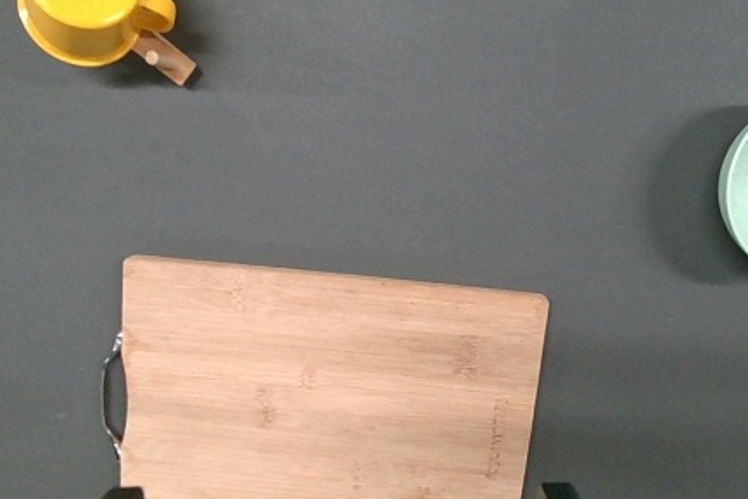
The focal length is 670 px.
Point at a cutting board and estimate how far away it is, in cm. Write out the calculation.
Location: (334, 415)
Edges: (128, 395), (528, 434)
Apparent size = √((528 - 128)² + (434 - 395)²) = 402 px
Actual size ≈ 32.3 cm
Distance from the camera = focal length · actual size / apparent size = 670 · 32.3 / 402 = 53.8 cm
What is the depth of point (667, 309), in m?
0.53
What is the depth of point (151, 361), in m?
0.53
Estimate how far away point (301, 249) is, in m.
0.52
